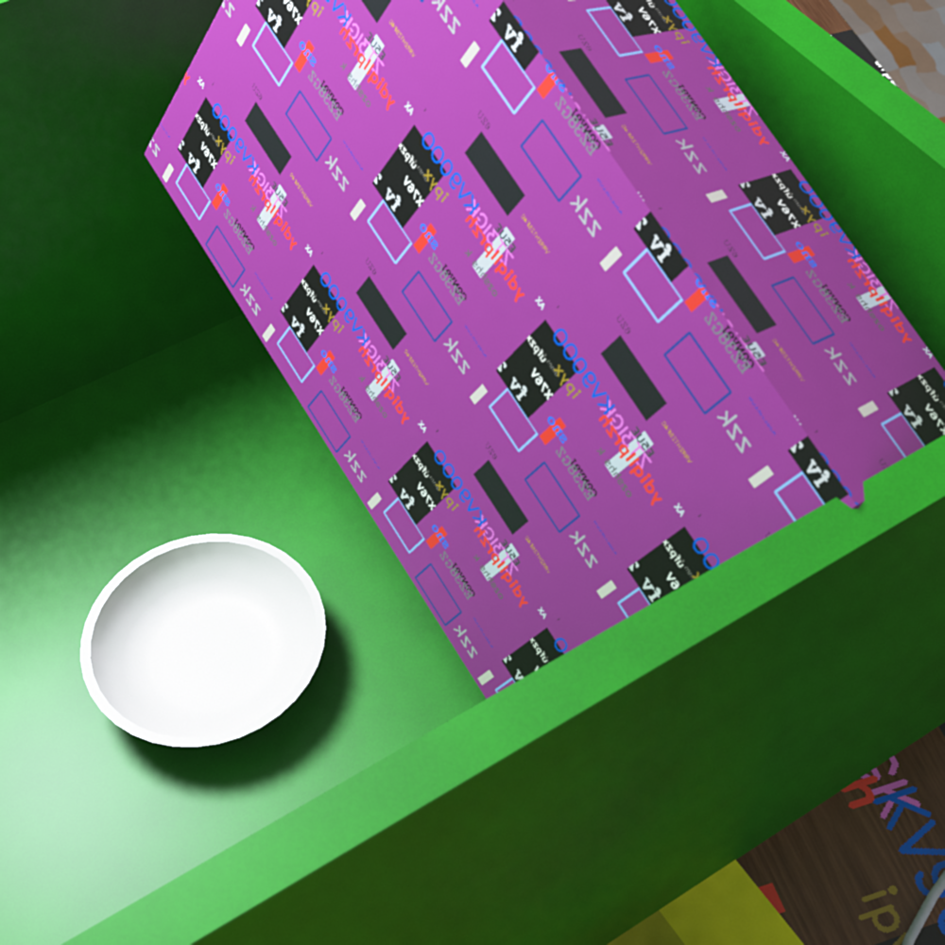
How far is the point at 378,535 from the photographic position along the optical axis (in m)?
0.509

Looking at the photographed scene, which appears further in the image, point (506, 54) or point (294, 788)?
point (294, 788)

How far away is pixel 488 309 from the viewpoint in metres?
0.367

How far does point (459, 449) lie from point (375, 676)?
116 millimetres

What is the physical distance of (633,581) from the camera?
14.19 inches

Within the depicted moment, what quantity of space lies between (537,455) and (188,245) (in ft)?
0.721

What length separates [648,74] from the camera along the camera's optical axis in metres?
0.349

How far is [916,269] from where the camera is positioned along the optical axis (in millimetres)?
402

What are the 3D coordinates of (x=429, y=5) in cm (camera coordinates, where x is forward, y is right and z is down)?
(34.9, -1.1, -11.5)

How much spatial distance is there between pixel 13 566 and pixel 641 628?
290mm

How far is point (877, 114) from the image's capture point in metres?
0.387

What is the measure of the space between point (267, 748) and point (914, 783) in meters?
0.208

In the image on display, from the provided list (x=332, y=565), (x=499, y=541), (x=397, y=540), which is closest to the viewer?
(x=499, y=541)

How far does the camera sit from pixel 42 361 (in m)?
0.533

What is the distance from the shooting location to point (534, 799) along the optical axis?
0.988 feet

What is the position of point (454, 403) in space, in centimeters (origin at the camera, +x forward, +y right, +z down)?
(38.7, -0.5, -1.9)

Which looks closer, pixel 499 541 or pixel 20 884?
pixel 499 541
